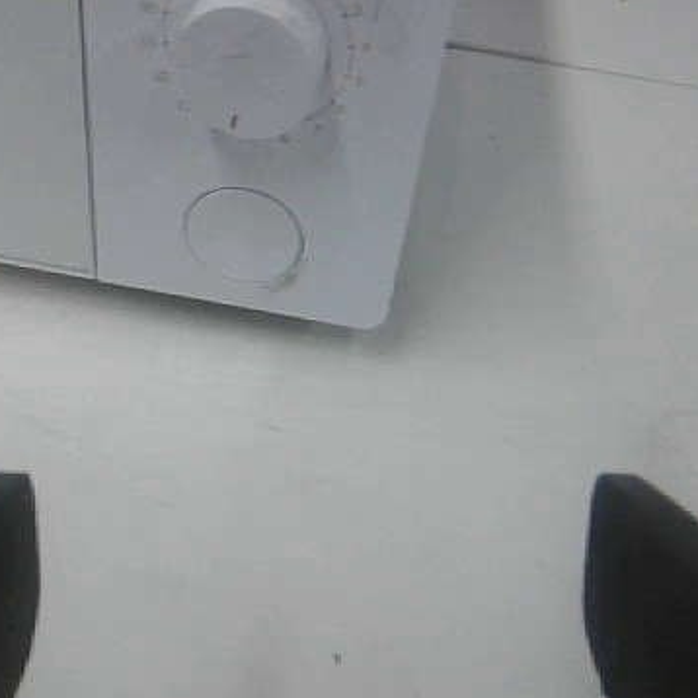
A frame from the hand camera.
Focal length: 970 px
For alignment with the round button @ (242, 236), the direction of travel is left.
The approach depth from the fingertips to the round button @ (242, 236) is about 174 millimeters.
